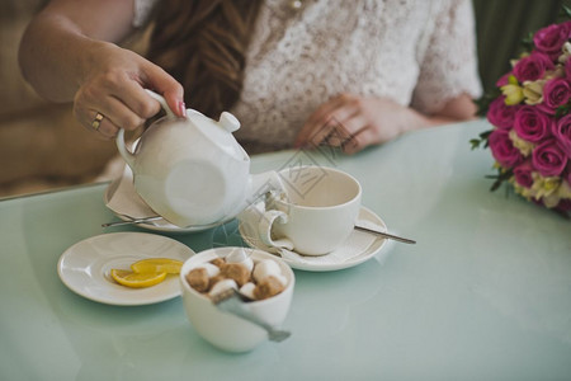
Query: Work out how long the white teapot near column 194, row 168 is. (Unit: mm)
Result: 173 millimeters.
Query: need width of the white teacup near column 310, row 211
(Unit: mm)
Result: 121 millimeters.
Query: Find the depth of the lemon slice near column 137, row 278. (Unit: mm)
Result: 854 millimeters.
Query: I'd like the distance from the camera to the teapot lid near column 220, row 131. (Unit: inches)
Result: 33.7 inches.
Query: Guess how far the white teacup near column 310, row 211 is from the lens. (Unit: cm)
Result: 87.6 centimeters.
